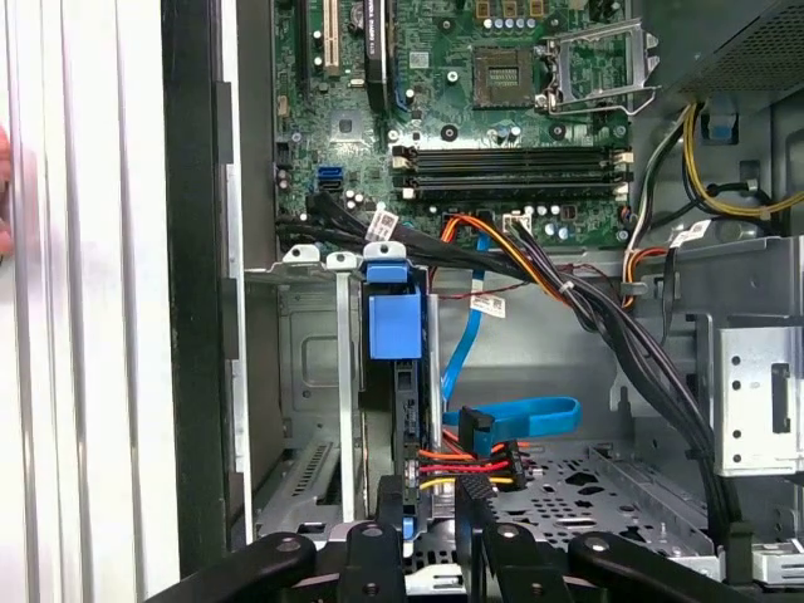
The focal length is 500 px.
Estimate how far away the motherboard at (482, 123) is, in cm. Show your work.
Actual size ≈ 24.4 cm
Edges: (277, 123), (628, 123)
Apparent size = 628 − 277 = 351 px
Distance from the camera = focal length × actual size / apparent size = 500 × 24.4 / 351 = 34.8 cm
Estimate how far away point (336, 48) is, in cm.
32.8
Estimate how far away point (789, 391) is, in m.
0.202
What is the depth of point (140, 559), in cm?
36.8
